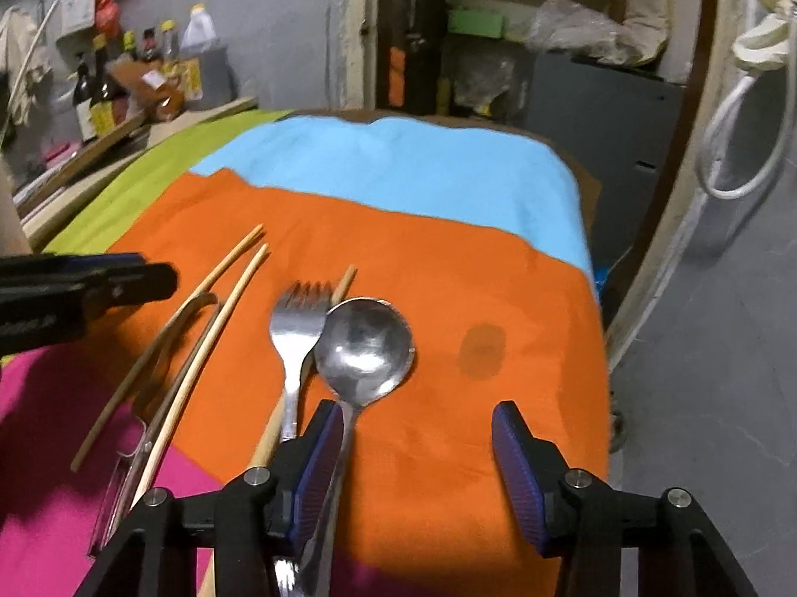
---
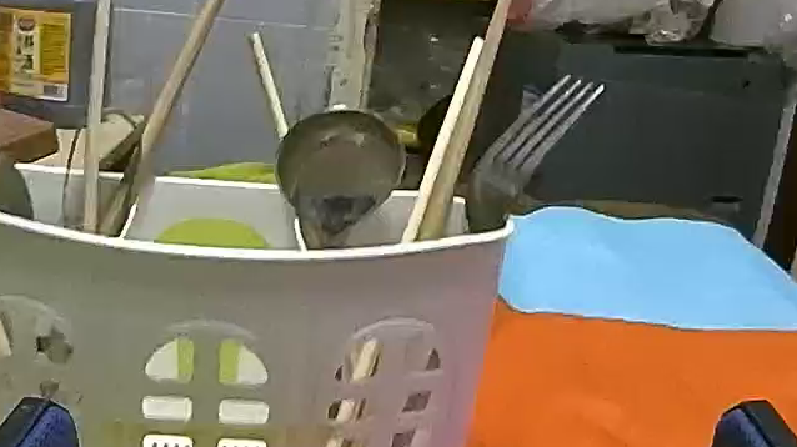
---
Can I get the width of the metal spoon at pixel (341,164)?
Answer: 4.3cm
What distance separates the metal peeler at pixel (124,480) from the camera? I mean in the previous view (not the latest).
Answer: 10.2cm
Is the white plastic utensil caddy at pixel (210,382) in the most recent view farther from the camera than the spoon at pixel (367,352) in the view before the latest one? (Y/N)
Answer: Y
